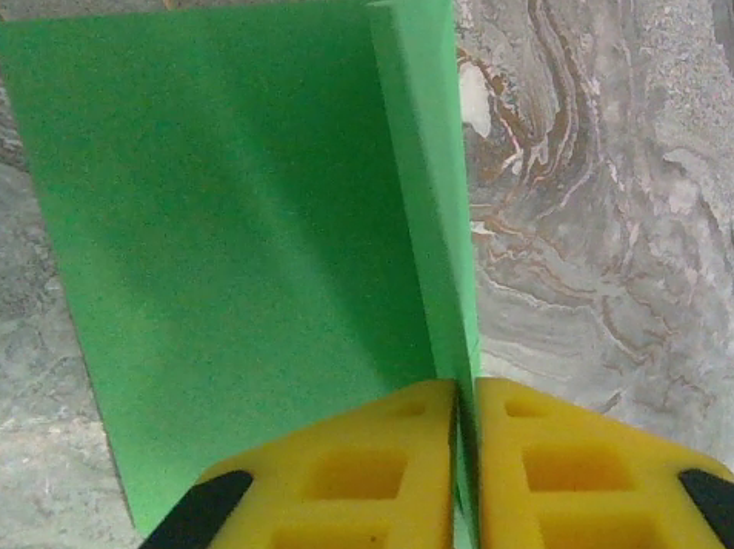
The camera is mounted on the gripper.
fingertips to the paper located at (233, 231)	0.052 m
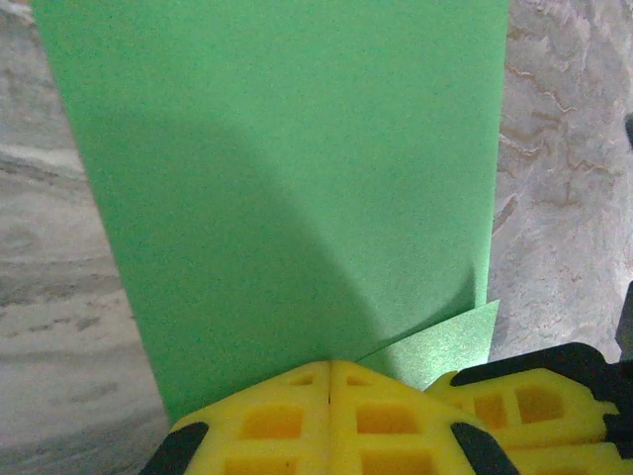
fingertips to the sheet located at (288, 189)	0.048 m
